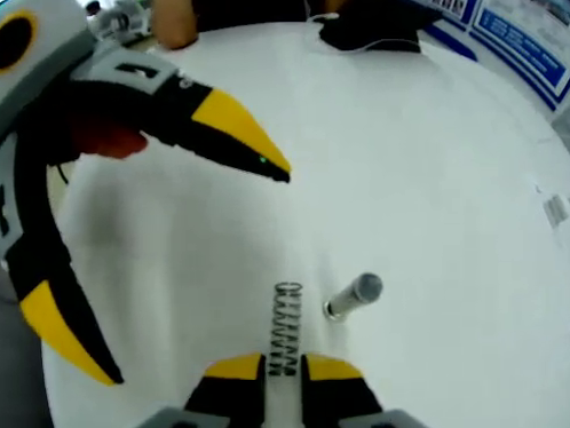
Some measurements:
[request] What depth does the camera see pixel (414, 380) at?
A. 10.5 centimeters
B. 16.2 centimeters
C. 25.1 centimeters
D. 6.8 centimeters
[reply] A.
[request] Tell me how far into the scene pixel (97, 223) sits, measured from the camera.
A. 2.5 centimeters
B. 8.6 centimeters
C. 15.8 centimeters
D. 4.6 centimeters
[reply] C.
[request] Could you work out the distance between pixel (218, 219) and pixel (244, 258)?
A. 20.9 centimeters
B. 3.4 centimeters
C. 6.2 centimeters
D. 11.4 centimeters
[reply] B.
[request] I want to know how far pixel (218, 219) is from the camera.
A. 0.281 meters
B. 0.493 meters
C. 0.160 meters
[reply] C.
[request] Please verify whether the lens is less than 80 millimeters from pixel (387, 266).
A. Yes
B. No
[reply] B.
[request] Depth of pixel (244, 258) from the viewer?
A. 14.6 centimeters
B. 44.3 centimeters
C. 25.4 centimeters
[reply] A.
